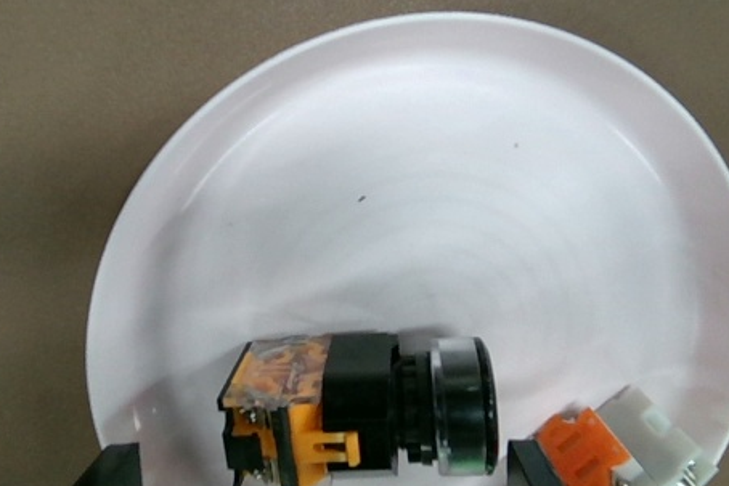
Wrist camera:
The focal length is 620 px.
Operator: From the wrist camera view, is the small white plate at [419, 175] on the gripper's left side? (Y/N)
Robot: N
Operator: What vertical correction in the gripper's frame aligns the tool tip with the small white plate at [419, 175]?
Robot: up 2.9 inches
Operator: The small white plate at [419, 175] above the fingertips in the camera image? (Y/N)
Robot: Y
